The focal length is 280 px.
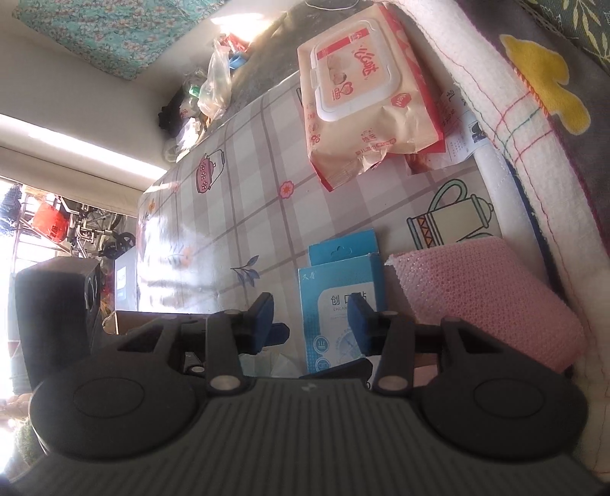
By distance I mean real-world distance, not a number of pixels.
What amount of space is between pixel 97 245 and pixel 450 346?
2.249 m

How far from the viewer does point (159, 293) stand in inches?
17.97

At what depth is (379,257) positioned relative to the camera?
225 millimetres

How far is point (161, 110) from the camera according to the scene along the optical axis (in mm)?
1612

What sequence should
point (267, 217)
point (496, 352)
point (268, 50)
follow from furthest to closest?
1. point (268, 50)
2. point (267, 217)
3. point (496, 352)

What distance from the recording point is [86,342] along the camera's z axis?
0.285ft

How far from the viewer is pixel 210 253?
0.376m

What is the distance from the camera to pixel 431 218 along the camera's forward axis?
20.8cm

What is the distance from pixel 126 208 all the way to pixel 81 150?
506 millimetres

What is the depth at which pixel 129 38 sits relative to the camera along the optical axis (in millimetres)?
1107

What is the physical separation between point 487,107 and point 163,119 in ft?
6.237

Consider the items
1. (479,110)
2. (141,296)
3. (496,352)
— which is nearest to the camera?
(496,352)

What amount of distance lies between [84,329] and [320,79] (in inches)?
10.00

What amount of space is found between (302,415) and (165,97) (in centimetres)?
211.3

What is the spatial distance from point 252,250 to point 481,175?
24.9cm

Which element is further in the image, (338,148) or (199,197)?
(199,197)

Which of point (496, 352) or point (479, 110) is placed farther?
point (479, 110)

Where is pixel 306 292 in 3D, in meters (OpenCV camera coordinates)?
(-0.001, 0.051, 0.238)

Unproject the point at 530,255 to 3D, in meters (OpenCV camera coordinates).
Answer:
(0.141, 0.015, 0.141)

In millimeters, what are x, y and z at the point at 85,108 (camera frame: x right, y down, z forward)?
(-1275, -704, 1138)

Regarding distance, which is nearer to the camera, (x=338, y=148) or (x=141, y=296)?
(x=338, y=148)

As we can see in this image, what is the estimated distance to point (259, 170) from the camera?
1.131 feet

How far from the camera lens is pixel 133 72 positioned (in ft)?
4.419
